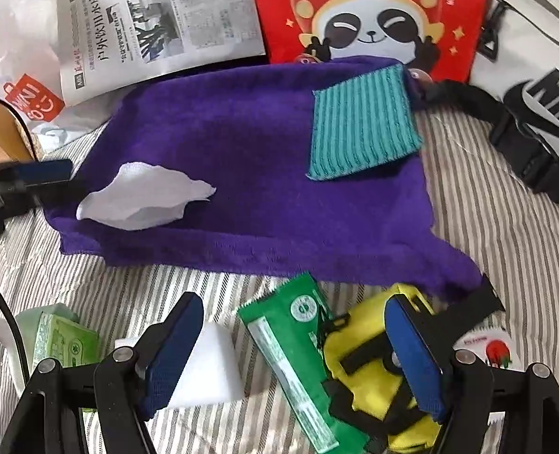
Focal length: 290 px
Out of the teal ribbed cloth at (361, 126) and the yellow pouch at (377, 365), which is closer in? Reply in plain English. Measured from the camera, the closer of the teal ribbed cloth at (361, 126) and the yellow pouch at (377, 365) is the yellow pouch.
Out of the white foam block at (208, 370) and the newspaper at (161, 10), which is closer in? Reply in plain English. Measured from the camera, the closer of the white foam block at (208, 370) and the newspaper at (161, 10) is the white foam block.
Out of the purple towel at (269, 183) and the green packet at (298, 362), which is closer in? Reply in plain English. Measured from the camera, the closer of the purple towel at (269, 183) and the green packet at (298, 362) is the green packet.
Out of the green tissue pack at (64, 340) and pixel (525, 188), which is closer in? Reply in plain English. Measured from the camera, the closer of the green tissue pack at (64, 340) and pixel (525, 188) is the green tissue pack at (64, 340).
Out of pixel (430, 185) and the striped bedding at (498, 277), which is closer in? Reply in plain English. Measured from the camera, the closer of pixel (430, 185) and the striped bedding at (498, 277) is the striped bedding at (498, 277).
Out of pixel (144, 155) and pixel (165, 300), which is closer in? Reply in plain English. Measured from the camera, the closer of pixel (144, 155) and pixel (165, 300) is pixel (165, 300).
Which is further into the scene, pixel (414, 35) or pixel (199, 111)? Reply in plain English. Looking at pixel (414, 35) and pixel (199, 111), the one further back is pixel (199, 111).
